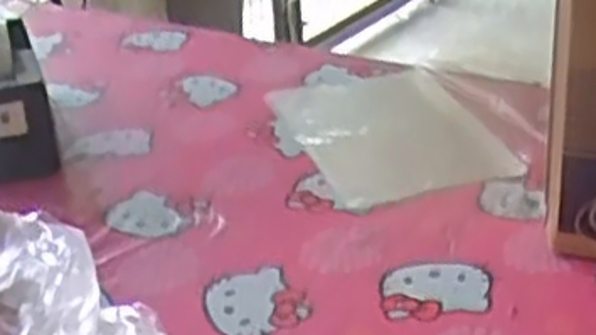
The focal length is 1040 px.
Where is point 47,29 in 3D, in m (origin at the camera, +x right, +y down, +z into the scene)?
(-0.319, -0.176, 1.343)

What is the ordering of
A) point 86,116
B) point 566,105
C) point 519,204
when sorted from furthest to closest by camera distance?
point 86,116 → point 519,204 → point 566,105

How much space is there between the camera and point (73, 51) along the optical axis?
128.6cm

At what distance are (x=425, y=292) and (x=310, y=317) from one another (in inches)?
3.40

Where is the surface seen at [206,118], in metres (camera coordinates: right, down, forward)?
(-0.093, -0.050, 1.065)

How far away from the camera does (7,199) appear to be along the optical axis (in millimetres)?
924

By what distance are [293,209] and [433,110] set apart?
0.20 m

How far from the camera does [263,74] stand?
1141 millimetres

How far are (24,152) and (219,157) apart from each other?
0.573 ft

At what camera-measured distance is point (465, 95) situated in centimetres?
101.8

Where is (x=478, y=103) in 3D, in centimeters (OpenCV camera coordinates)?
(17.4, -6.2, 99.7)

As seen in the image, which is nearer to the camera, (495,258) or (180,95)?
(495,258)

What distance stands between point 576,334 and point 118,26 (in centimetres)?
83.2

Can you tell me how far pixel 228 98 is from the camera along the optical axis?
3.617ft

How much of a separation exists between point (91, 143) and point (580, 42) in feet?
1.71

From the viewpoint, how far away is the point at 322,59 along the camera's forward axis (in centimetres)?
114.8

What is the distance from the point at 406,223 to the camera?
84.4cm

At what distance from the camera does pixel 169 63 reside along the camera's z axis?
121.6 cm

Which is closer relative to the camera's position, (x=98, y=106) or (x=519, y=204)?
(x=519, y=204)

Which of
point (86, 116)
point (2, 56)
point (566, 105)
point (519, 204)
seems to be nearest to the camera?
point (566, 105)

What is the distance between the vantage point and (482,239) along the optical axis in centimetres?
80.8

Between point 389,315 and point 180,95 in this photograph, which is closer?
point 389,315

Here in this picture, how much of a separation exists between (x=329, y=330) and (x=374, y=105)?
0.37 metres
